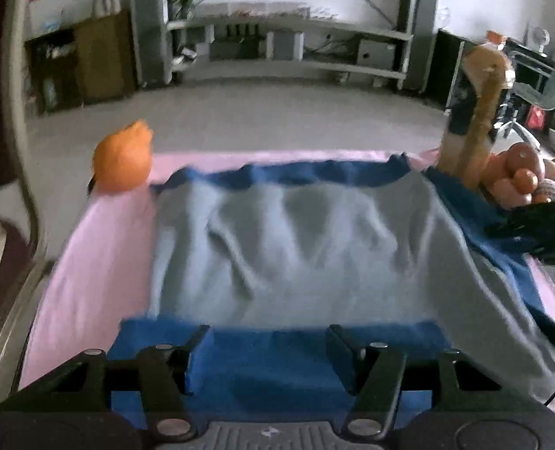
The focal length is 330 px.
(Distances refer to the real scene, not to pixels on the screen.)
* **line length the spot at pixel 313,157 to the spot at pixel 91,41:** 1.95 metres.
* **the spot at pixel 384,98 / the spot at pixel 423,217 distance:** 1.94 metres.
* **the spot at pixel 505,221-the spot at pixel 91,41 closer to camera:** The spot at pixel 505,221.
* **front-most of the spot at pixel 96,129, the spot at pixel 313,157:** The spot at pixel 313,157.
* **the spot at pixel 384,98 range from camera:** 2.06 metres.
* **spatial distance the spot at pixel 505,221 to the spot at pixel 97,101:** 2.31 metres.
